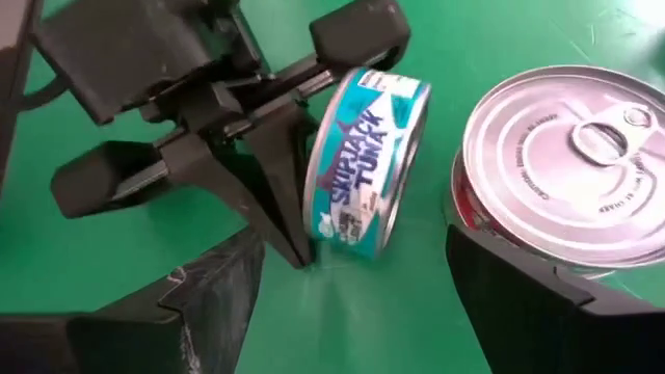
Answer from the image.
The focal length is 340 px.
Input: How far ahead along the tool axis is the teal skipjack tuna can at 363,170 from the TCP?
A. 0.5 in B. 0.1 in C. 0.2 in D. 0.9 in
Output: D. 0.9 in
